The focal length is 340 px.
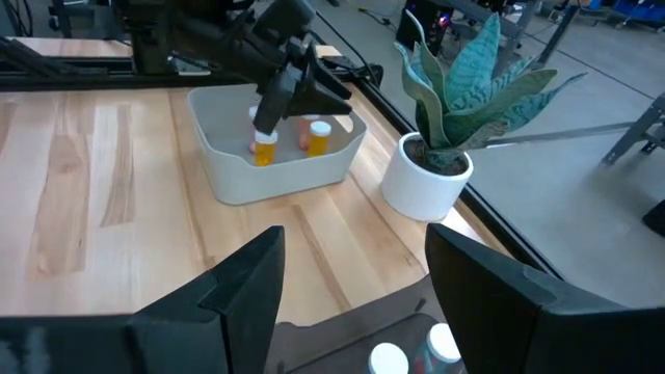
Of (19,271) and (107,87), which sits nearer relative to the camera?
(19,271)

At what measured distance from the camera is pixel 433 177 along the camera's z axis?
384 mm

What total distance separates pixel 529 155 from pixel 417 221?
237.1 centimetres

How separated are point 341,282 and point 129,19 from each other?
0.451 metres

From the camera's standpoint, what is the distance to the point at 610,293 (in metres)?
1.574

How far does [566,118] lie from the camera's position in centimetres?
298.5

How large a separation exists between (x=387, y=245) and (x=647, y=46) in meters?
7.044

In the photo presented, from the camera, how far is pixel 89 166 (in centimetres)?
39.4

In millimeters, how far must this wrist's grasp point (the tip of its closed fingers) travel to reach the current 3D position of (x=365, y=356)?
223

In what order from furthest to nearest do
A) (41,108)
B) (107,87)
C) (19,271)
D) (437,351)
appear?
(107,87) > (41,108) > (19,271) > (437,351)

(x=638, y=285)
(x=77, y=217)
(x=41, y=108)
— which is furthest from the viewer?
(x=638, y=285)

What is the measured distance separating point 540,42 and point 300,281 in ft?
12.809

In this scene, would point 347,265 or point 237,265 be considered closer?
point 237,265

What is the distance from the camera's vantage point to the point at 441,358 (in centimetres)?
23.8

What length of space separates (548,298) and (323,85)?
36.9 cm

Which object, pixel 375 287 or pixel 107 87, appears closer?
pixel 375 287

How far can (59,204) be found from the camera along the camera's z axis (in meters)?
0.347

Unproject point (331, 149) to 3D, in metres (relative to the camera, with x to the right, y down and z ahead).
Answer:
(0.003, -0.052, 0.492)

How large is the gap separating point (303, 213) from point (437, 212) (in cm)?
16.7

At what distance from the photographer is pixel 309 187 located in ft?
1.405

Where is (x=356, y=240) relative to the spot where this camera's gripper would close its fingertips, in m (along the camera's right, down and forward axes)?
(0.021, 0.044, 0.277)

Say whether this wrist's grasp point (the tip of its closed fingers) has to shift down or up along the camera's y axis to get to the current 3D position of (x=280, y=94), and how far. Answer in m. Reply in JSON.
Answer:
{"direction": "up", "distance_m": 0.098}

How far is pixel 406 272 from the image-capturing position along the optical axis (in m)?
0.366

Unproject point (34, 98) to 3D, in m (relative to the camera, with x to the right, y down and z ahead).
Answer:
(-0.412, -0.121, 0.468)

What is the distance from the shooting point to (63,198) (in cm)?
35.3

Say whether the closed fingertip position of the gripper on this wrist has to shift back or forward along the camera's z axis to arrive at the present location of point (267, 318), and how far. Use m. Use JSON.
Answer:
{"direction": "back", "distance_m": 0.025}

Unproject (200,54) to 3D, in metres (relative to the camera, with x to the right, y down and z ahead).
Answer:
(-0.128, -0.129, 0.332)
